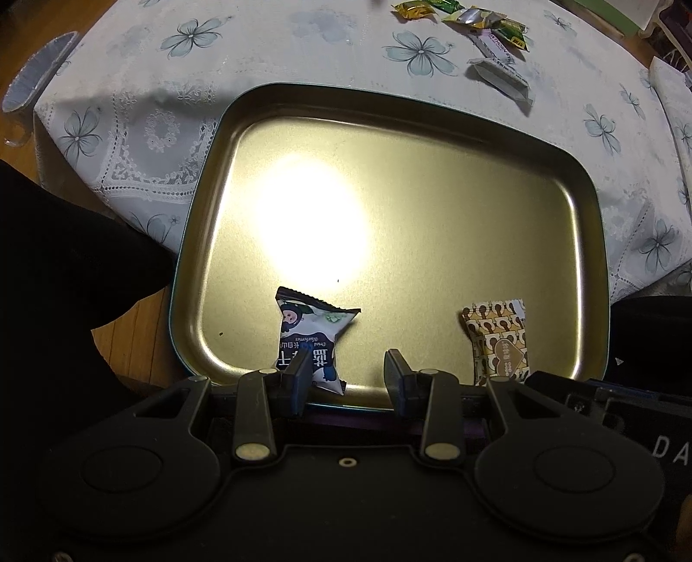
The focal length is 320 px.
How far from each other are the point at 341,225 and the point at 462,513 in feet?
0.64

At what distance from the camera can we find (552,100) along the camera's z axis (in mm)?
273

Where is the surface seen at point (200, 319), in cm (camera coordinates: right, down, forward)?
(-10.0, 2.5, 20.0)

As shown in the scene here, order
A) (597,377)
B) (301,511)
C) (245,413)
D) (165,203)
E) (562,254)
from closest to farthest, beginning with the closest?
(301,511) → (245,413) → (597,377) → (562,254) → (165,203)

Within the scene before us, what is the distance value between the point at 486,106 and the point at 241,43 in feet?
0.83

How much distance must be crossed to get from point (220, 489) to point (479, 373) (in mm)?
192

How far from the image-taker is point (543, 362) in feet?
0.70

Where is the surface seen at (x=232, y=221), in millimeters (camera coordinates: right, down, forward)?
(-82, -42, 212)

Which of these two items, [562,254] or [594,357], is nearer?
[594,357]

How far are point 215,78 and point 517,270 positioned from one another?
312 millimetres

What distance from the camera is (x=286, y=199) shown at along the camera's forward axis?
218mm

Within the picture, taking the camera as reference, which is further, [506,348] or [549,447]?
[506,348]

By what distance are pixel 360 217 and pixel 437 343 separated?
0.10m

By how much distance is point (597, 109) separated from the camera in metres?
0.28

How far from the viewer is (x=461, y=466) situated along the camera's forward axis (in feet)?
0.18

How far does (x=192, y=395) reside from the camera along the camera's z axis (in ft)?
0.27

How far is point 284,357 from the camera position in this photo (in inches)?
7.10

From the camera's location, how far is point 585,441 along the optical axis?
5.2 centimetres

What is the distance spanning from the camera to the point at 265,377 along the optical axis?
103 millimetres

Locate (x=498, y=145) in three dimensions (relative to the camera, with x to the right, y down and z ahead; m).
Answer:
(0.124, -0.114, 0.233)

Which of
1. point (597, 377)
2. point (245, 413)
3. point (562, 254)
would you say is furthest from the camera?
point (562, 254)

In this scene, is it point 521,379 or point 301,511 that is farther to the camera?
point 521,379

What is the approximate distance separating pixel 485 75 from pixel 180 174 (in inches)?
12.55
